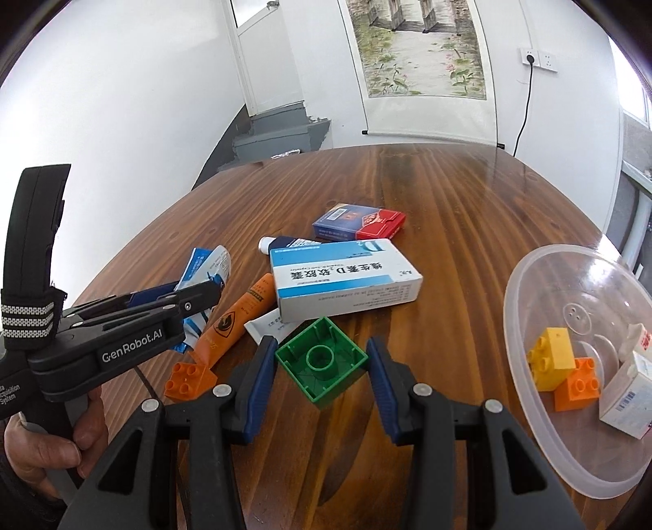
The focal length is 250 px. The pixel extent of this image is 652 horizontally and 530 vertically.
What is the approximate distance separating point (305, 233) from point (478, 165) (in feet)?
1.378

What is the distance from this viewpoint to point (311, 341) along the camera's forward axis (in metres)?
0.117

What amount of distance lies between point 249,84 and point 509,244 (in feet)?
7.518

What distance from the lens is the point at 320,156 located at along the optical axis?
640mm

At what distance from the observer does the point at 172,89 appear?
116.7cm

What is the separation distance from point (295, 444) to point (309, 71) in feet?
5.775

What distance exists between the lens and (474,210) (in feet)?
0.927

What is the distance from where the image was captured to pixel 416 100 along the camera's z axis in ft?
3.059

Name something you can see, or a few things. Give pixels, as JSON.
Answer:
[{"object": "orange brick", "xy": [579, 385]}, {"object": "small white carton", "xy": [628, 402]}, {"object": "yellow brick", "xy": [552, 353]}, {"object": "clear plastic bowl", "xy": [526, 285]}]

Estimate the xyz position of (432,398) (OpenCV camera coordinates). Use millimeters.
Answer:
(36, 38, 68)

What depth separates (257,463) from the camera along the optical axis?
0.118 meters

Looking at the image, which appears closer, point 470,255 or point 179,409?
point 179,409

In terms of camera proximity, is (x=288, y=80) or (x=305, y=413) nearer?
(x=305, y=413)

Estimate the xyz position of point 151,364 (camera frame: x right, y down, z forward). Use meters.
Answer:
(-0.163, 0.083, 0.191)

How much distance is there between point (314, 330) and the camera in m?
0.116

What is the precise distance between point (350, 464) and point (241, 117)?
7.700 feet

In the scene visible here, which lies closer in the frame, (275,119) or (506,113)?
(506,113)

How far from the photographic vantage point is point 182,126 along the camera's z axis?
1388mm
